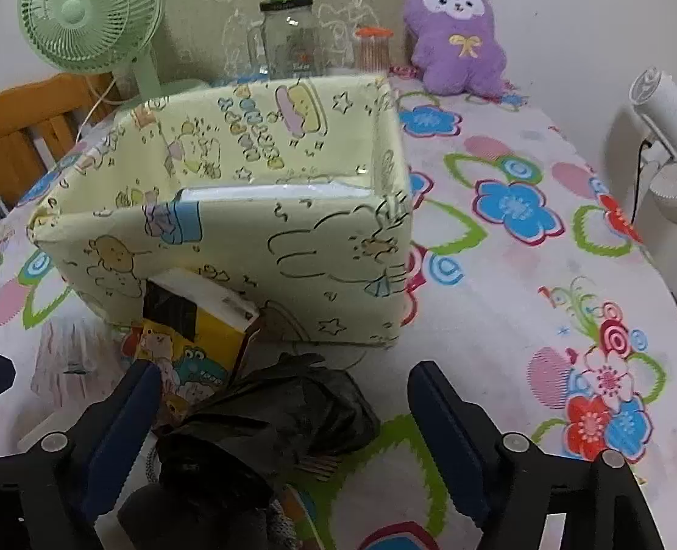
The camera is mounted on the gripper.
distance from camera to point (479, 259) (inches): 9.7
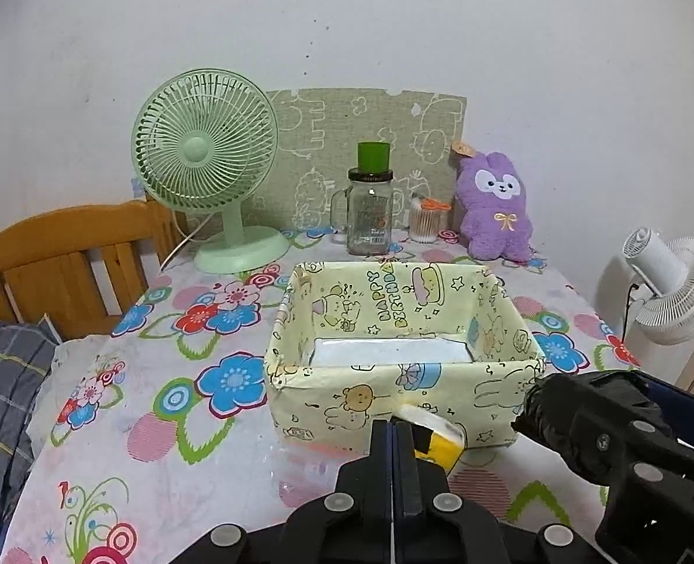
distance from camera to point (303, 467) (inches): 9.2
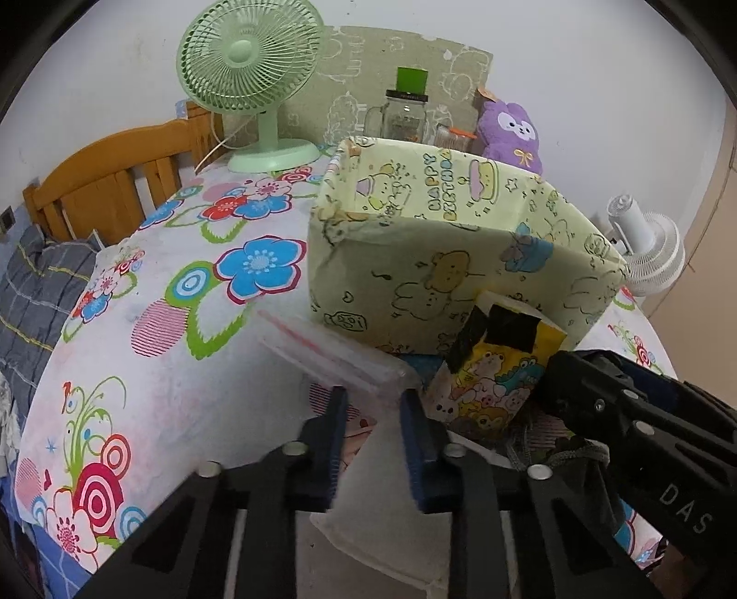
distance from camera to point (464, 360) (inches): 5.1
